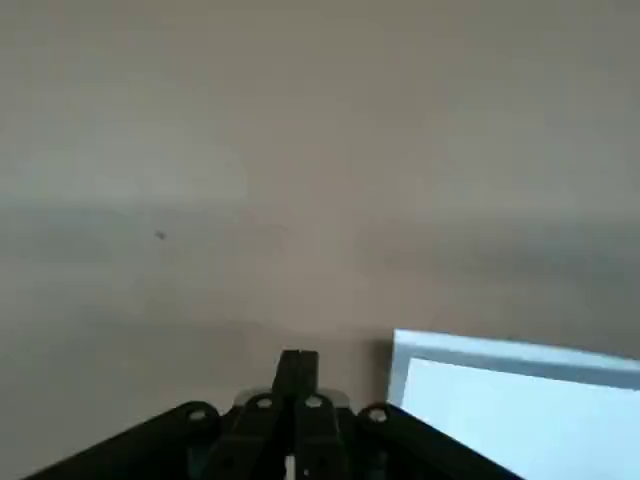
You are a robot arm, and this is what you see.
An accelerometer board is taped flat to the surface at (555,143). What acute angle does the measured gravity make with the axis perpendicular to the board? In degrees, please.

0 deg

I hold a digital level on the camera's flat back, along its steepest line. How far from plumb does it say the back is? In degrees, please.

86 deg

